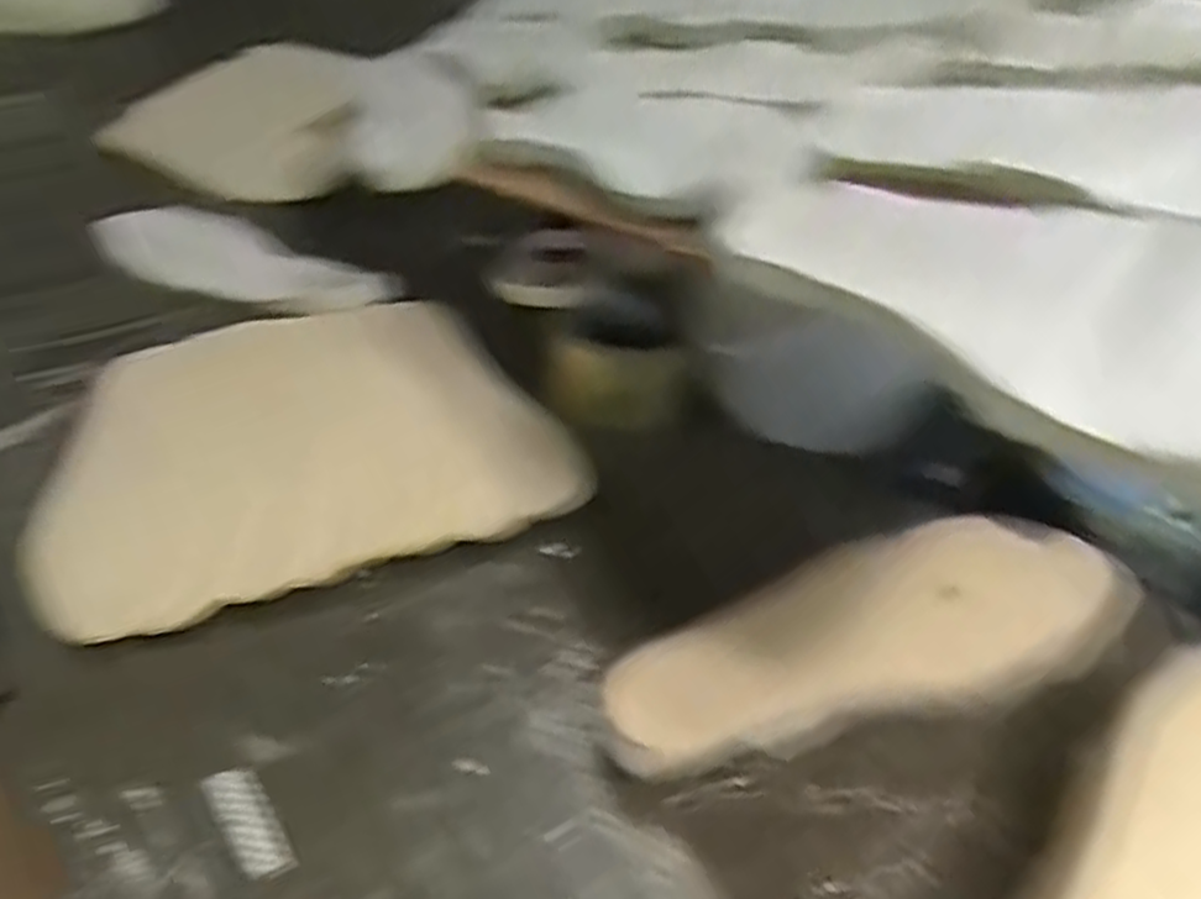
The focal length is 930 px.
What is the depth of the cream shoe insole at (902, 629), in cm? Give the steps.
Opposite edges: (600, 700), (1130, 572)
True size ≈ 29.3 cm
Size in pixels = √((1130 − 600)² + (700 − 572)²) = 545 px
Depth = focal length × true size ÷ size in pixels = 930 × 29.3 ÷ 545 = 50.0 cm
